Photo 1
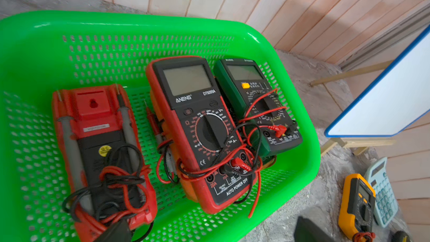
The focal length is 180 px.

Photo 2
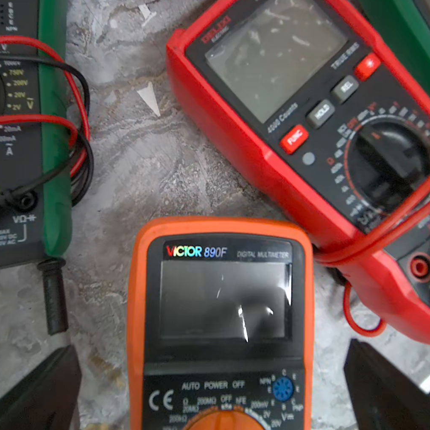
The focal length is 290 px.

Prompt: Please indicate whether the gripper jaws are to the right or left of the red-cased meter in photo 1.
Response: right

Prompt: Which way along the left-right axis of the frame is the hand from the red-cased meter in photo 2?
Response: left

